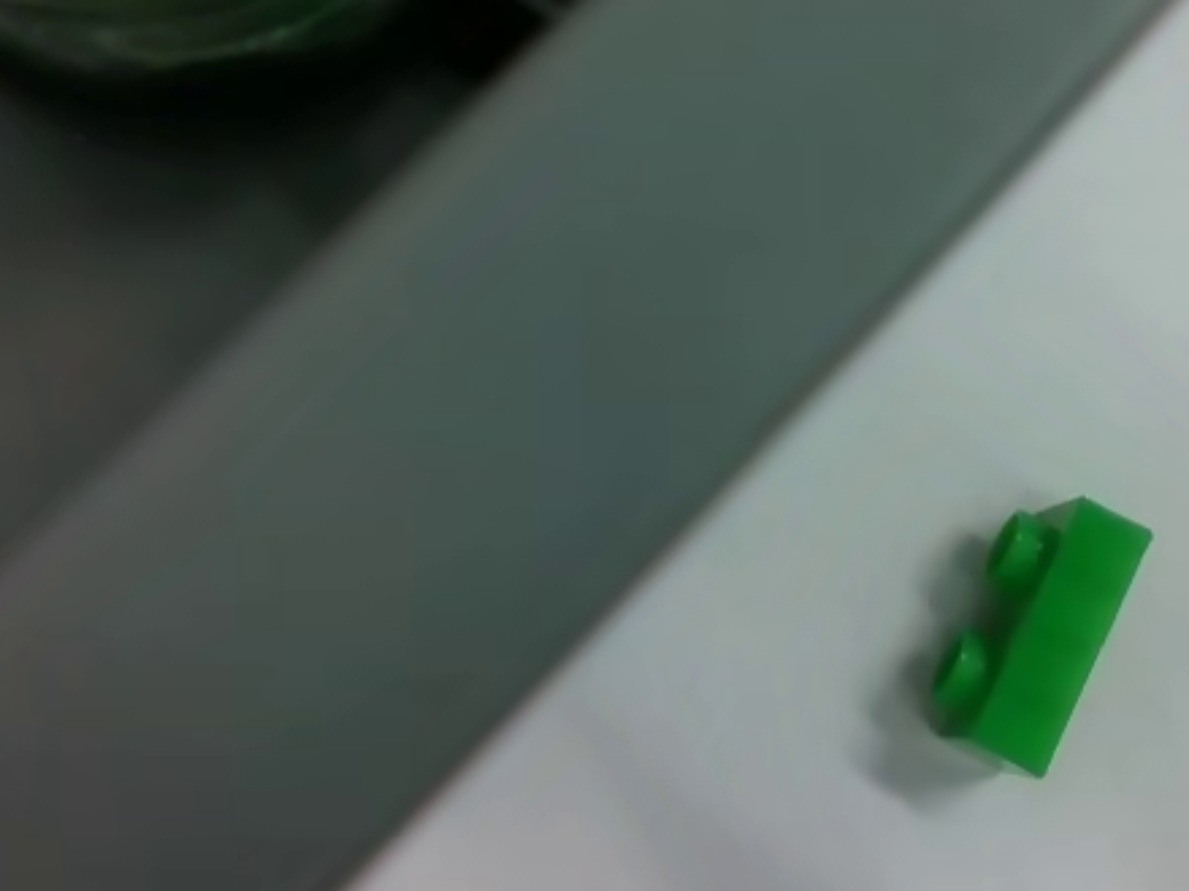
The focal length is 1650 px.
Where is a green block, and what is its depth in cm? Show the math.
Location: (1060, 570)
Opposite edges: (980, 748), (1090, 501)
Apparent size = √((1090 - 980)² + (748 - 501)²) = 270 px
Real size ≈ 3.1 cm
Depth = focal length × real size / apparent size = 1650 × 3.1 / 270 = 18.9 cm
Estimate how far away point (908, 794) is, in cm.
19.8
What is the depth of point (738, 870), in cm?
19.4
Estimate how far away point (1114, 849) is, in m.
0.200
